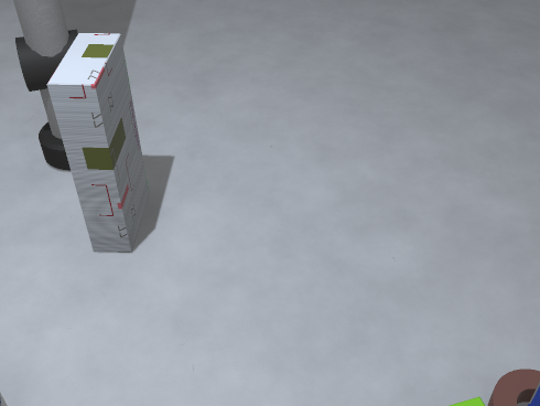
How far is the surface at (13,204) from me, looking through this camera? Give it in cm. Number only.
65.7

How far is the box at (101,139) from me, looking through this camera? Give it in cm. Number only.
51.2

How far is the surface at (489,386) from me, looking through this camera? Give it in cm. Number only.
48.9

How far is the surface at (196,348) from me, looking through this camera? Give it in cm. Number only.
51.9

